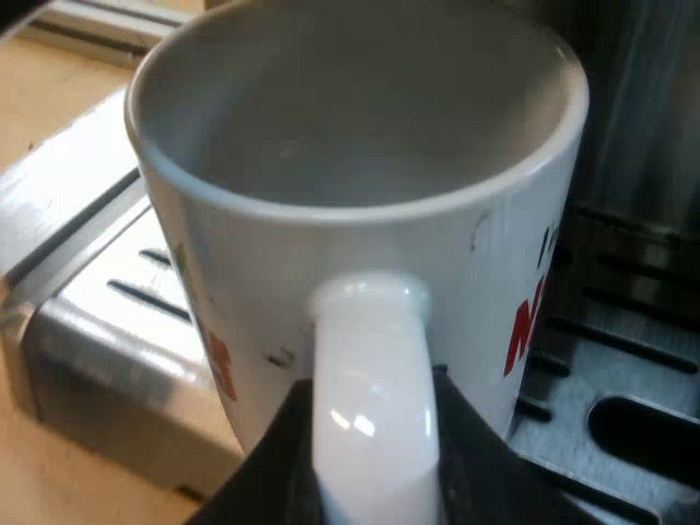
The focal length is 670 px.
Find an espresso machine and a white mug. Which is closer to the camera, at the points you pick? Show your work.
Espresso machine: pixel (105, 360), depth ≈ 21.2 cm
White mug: pixel (356, 163), depth ≈ 18.4 cm
Comparison: 18.4 < 21.2
Closer: white mug
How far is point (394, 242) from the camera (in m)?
0.105
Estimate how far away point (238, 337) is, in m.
0.130
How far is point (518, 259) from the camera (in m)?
0.123
